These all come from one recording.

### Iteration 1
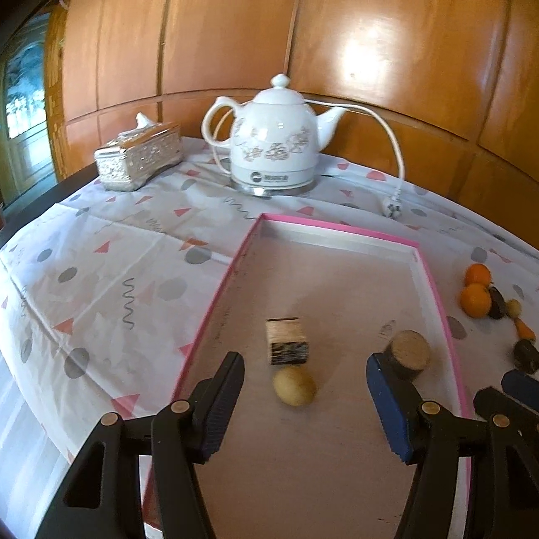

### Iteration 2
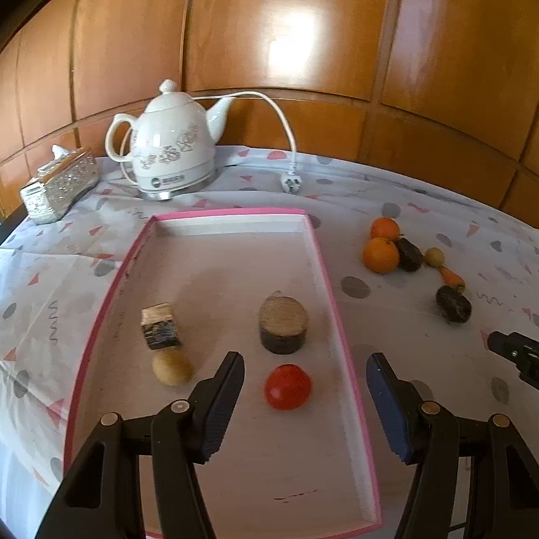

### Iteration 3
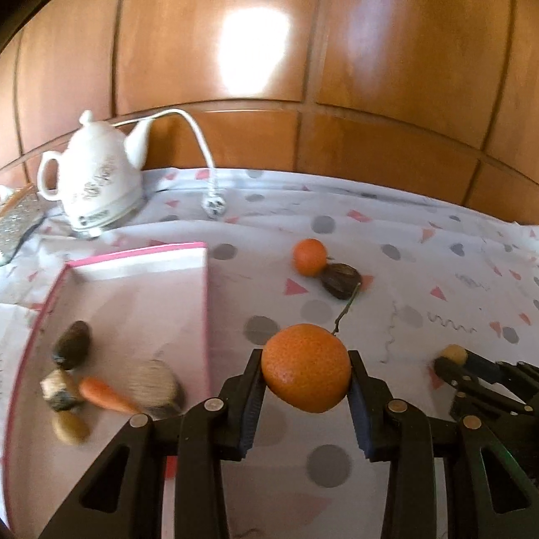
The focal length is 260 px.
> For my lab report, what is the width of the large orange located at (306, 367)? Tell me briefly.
Probably around 3.9 cm.
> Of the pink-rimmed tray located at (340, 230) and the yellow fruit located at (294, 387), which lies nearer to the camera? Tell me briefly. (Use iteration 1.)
That's the yellow fruit.
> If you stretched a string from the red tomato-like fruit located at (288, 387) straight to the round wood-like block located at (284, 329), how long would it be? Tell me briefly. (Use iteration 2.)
Roughly 4.1 cm in a straight line.
